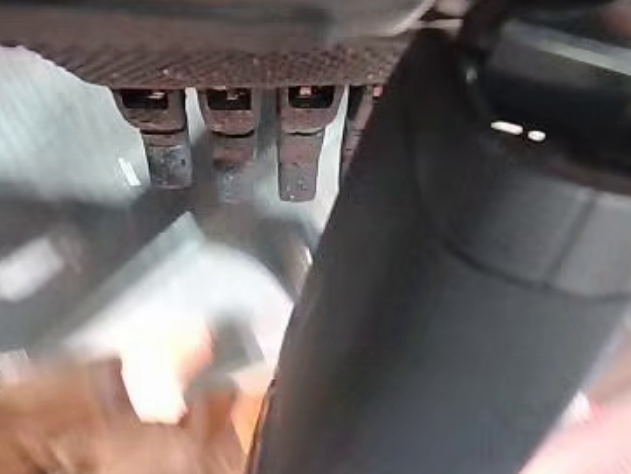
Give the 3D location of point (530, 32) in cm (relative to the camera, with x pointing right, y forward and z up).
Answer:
(2.1, 5.5, 2.0)

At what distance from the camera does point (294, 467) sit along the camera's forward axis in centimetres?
8.9

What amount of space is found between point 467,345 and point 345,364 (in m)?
0.02

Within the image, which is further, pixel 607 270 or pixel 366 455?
pixel 366 455

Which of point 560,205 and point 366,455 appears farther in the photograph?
point 366,455

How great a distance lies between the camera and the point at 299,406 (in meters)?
0.08

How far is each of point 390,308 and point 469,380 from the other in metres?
0.01

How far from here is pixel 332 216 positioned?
0.247 feet

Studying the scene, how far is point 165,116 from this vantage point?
5.45 inches

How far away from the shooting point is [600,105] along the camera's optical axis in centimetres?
5.8

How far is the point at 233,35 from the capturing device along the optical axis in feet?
0.22

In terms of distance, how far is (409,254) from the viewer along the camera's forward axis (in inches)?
2.41

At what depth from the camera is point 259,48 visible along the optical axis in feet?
0.23

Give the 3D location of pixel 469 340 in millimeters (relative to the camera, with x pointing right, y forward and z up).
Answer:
(18, 64, -12)

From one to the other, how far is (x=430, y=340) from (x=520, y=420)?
0.061ft

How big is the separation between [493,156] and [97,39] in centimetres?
5.0

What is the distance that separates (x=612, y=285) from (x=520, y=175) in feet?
0.06

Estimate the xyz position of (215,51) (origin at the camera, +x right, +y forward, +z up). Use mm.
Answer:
(-14, 71, 26)

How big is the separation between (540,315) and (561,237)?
0.41 inches

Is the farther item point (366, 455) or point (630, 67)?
point (366, 455)

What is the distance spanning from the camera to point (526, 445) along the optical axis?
0.08m
